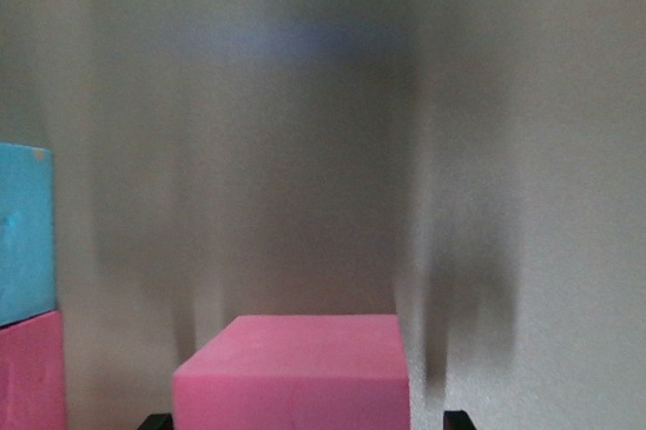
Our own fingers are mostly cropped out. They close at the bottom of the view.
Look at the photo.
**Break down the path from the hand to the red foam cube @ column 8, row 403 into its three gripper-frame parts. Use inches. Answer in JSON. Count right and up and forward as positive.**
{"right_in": -4.0, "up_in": 0.4, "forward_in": -0.4}

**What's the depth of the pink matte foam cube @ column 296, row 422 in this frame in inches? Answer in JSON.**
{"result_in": 4.3}

